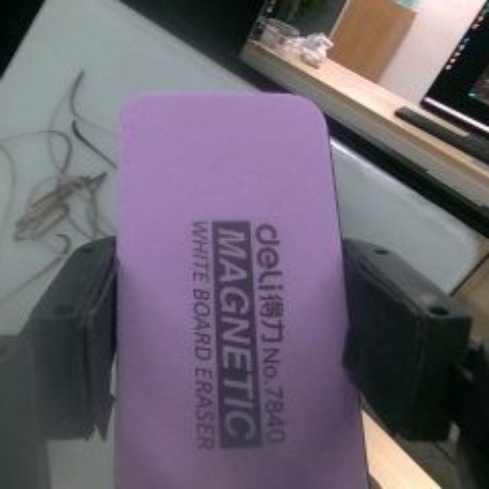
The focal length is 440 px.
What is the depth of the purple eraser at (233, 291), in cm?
8.2
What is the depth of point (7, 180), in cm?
21.3
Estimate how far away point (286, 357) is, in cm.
8.0
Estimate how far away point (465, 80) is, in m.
1.553
